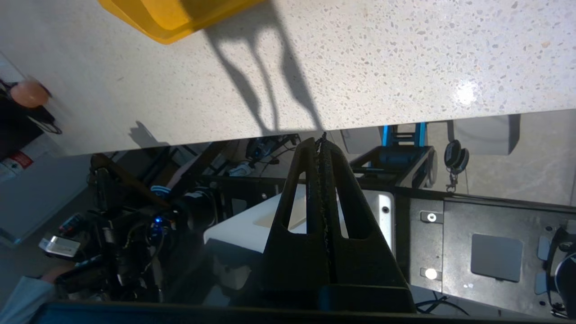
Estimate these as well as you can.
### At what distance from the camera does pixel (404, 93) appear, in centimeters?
approx. 29.3 cm

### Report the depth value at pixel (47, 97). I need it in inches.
approx. 26.1 in

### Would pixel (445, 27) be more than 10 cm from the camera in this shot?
yes

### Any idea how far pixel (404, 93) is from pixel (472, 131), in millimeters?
approx. 809 mm

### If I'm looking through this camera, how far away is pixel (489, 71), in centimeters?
approx. 24.6 cm

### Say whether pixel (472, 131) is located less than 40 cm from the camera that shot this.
no

